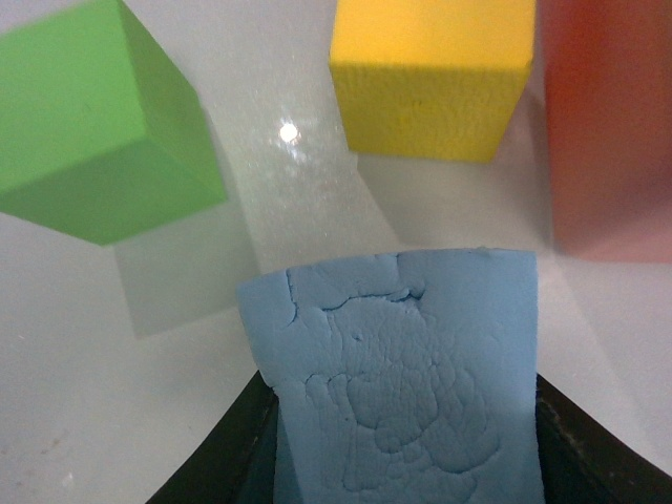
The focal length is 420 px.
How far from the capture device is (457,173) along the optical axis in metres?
0.179

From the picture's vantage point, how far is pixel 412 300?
7.8 cm

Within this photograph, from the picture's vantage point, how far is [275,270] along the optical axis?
0.599 ft

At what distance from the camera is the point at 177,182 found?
0.514 ft

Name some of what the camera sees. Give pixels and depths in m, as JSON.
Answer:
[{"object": "blue block", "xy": [399, 390], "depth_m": 0.077}]

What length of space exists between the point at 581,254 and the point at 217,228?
0.151 metres

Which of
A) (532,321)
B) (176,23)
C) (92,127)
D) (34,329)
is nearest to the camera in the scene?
(532,321)

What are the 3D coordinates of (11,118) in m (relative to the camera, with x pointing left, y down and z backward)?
(0.106, -0.045, -0.134)

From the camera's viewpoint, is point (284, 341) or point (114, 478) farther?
point (114, 478)

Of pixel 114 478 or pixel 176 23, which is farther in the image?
pixel 176 23

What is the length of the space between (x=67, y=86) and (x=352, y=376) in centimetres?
13.0

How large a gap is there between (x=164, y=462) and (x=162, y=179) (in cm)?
11.4

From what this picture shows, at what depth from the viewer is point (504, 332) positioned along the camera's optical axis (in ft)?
0.248

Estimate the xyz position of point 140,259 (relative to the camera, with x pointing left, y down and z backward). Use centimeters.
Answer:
(9.0, 0.1, -19.0)

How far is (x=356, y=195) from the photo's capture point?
7.28 inches

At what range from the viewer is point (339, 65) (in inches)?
5.02

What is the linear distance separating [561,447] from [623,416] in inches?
4.32

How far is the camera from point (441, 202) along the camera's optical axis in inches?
7.01
